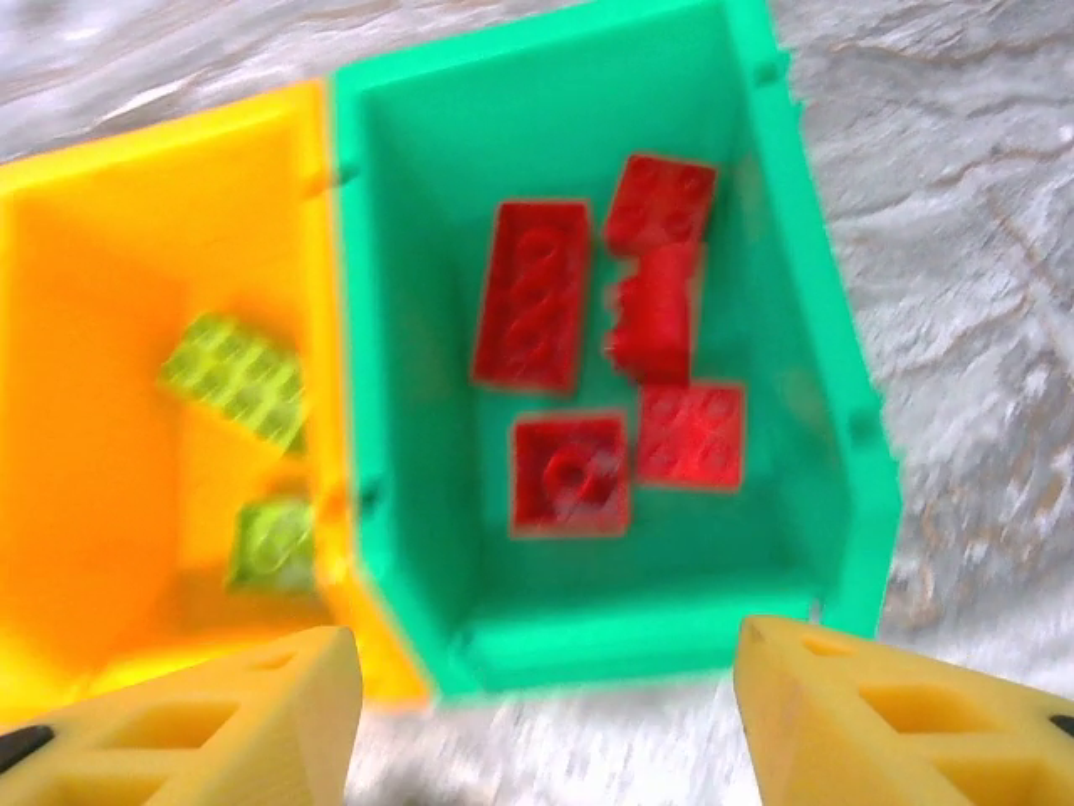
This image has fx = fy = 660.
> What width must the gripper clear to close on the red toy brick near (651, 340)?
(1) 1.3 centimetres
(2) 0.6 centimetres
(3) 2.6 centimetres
3
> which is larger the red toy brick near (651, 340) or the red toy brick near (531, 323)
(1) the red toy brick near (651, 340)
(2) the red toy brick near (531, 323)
2
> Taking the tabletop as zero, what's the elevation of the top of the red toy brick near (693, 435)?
1.8 centimetres.
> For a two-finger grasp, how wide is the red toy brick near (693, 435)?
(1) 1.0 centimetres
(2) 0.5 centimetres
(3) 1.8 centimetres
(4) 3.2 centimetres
4
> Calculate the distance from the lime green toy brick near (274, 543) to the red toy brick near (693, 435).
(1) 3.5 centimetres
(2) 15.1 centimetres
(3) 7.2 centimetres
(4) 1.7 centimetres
2
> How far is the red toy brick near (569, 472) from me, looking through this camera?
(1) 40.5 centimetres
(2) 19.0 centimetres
2
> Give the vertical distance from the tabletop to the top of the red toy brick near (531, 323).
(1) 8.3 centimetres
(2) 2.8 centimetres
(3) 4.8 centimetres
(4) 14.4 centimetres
2
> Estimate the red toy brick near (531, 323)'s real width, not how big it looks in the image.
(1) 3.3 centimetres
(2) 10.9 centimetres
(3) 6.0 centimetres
1
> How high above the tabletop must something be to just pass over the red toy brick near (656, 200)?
2.6 centimetres.
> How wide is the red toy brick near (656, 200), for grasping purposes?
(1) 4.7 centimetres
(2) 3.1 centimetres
2
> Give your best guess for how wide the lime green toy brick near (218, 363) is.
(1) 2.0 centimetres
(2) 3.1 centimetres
2
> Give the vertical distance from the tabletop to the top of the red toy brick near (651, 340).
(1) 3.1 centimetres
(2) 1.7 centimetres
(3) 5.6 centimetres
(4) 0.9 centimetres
1
